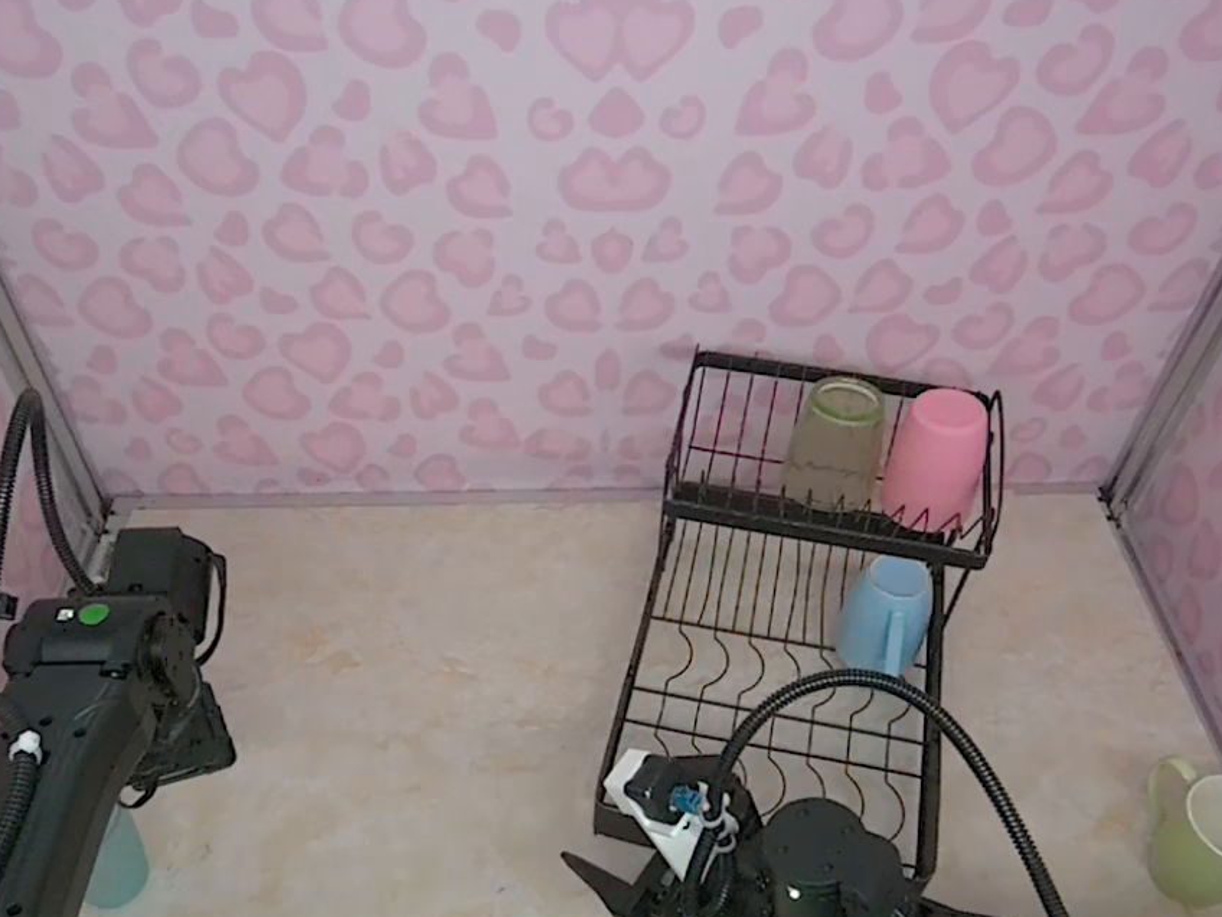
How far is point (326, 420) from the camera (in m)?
1.179
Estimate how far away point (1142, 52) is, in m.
0.896
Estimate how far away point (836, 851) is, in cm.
58.3
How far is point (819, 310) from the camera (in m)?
1.088
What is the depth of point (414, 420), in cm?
118.2
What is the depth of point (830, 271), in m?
1.059
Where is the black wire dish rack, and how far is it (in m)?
(995, 417), 0.870 m
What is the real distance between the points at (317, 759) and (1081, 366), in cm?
88.3
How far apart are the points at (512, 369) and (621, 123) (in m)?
0.280
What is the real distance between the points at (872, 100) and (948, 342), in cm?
28.3
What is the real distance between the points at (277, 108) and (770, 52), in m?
0.421
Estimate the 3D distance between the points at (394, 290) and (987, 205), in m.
0.566
